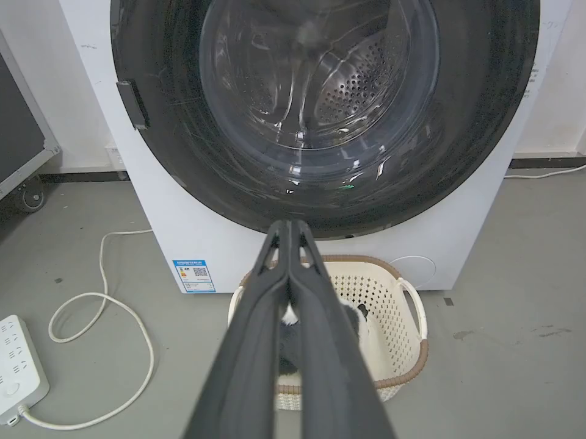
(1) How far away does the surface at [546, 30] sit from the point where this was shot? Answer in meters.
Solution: Somewhere near 0.331 m.
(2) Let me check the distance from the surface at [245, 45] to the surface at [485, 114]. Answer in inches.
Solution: About 12.4 in, straight-line.
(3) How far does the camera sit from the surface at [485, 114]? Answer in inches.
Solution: Depth: 14.0 in.
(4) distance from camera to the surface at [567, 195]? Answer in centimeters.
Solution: Estimated at 91.8 cm.
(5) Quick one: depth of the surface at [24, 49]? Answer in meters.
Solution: Its depth is about 0.857 m.
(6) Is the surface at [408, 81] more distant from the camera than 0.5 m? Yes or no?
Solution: no
